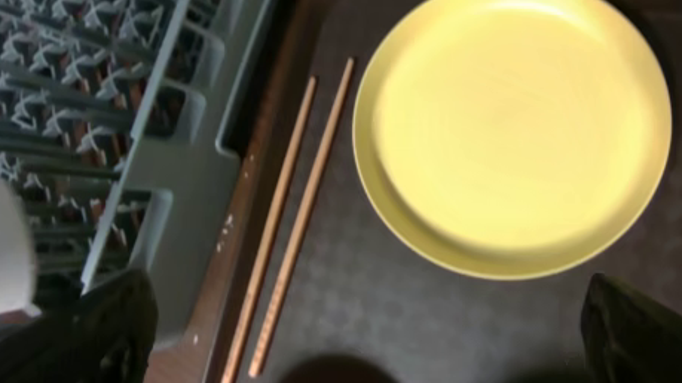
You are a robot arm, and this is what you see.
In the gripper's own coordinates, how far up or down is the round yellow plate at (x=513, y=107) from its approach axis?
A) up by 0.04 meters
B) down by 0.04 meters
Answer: B) down by 0.04 meters
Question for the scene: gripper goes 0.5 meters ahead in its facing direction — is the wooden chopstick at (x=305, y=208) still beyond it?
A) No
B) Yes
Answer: A) No
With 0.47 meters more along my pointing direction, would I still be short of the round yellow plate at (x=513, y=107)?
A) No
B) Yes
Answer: A) No
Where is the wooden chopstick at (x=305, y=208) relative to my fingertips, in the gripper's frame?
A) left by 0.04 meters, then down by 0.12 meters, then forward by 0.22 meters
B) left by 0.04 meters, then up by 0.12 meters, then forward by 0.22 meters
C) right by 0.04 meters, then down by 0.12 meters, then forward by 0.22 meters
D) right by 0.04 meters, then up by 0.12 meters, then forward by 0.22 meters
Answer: A) left by 0.04 meters, then down by 0.12 meters, then forward by 0.22 meters
